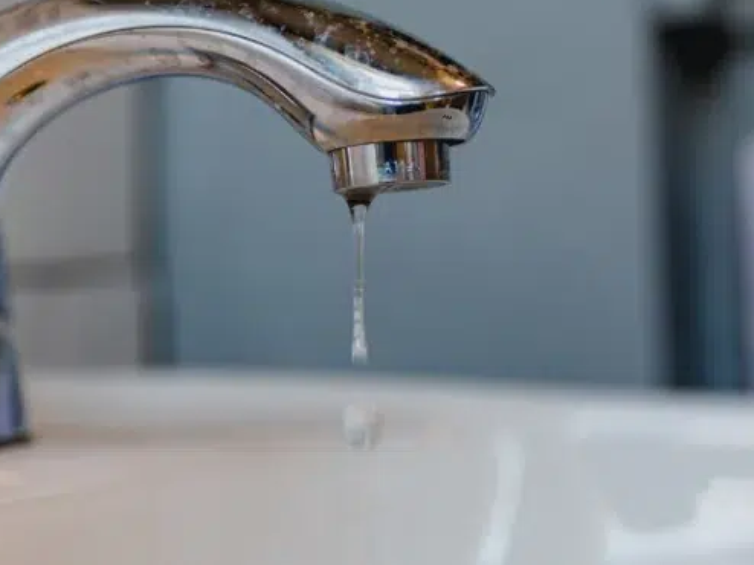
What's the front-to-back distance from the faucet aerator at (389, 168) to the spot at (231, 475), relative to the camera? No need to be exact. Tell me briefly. Roughly 99 millimeters farther from the camera.
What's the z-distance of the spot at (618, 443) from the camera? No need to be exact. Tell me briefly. Depth: 665 millimeters.
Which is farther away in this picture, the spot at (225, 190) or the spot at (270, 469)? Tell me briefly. The spot at (225, 190) is farther.
